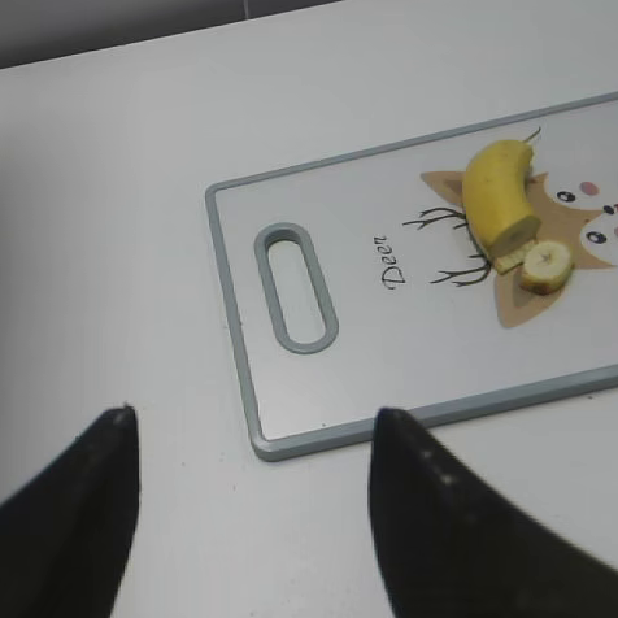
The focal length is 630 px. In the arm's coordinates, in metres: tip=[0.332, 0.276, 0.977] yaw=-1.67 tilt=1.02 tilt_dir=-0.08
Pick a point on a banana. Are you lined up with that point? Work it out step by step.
Banana: pixel (505, 197)
Where the gripper would land if lowered vertically: below the picture
Gap right in the picture: about 0.151 m
Gap up in the picture: about 0.237 m
Picture right, in the arm's axes = (cos(yaw), sin(yaw)) = (cos(-1.67), sin(-1.67)) = (-0.099, -0.995)
Picture up, in the arm's axes = (-sin(yaw), cos(yaw)) = (0.995, -0.099)
Move = gap right * picture right + gap up * picture up = 0.151 * (-0.099, -0.995) + 0.237 * (0.995, -0.099) = (0.221, -0.174) m
Goal = tip + move = (0.332, 0.276) + (0.221, -0.174) = (0.553, 0.102) m
Length of the move = sqrt(0.221^2 + (-0.174)^2) = 0.281 m
Lined up (within 0.02 m)? 0.281 >= 0.02, so no
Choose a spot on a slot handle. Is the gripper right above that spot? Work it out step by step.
Slot handle: pixel (297, 288)
Where the gripper would land if lowered vertically: below the picture
Gap right in the picture: about 0.025 m
Gap up in the picture: about 0.202 m
Picture right, in the arm's axes = (cos(yaw), sin(yaw)) = (cos(-1.67), sin(-1.67)) = (-0.099, -0.995)
Picture up, in the arm's axes = (-sin(yaw), cos(yaw)) = (0.995, -0.099)
Move = gap right * picture right + gap up * picture up = 0.025 * (-0.099, -0.995) + 0.202 * (0.995, -0.099) = (0.199, -0.045) m
Goal = tip + move = (0.332, 0.276) + (0.199, -0.045) = (0.531, 0.231) m
Length of the move = sqrt(0.199^2 + (-0.045)^2) = 0.204 m
Lined up (within 0.02 m)? 0.204 >= 0.02, so no
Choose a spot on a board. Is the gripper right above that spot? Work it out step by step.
Board: pixel (405, 346)
Where the gripper would land if lowered vertically: below the picture
Gap right in the picture: about 0.084 m
Gap up in the picture: about 0.153 m
Picture right, in the arm's axes = (cos(yaw), sin(yaw)) = (cos(-1.67), sin(-1.67)) = (-0.099, -0.995)
Picture up, in the arm's axes = (-sin(yaw), cos(yaw)) = (0.995, -0.099)
Move = gap right * picture right + gap up * picture up = 0.084 * (-0.099, -0.995) + 0.153 * (0.995, -0.099) = (0.144, -0.099) m
Goal = tip + move = (0.332, 0.276) + (0.144, -0.099) = (0.476, 0.177) m
Length of the move = sqrt(0.144^2 + (-0.099)^2) = 0.175 m
Lined up (within 0.02 m)? 0.175 >= 0.02, so no
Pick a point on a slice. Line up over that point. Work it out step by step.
Slice: pixel (544, 266)
Where the gripper would land if lowered vertically: below the picture
Gap right in the picture: about 0.168 m
Gap up in the picture: about 0.195 m
Picture right, in the arm's axes = (cos(yaw), sin(yaw)) = (cos(-1.67), sin(-1.67)) = (-0.099, -0.995)
Picture up, in the arm's axes = (-sin(yaw), cos(yaw)) = (0.995, -0.099)
Move = gap right * picture right + gap up * picture up = 0.168 * (-0.099, -0.995) + 0.195 * (0.995, -0.099) = (0.177, -0.186) m
Goal = tip + move = (0.332, 0.276) + (0.177, -0.186) = (0.509, 0.090) m
Length of the move = sqrt(0.177^2 + (-0.186)^2) = 0.257 m
Already lined up (within 0.02 m)? 0.257 >= 0.02, so no
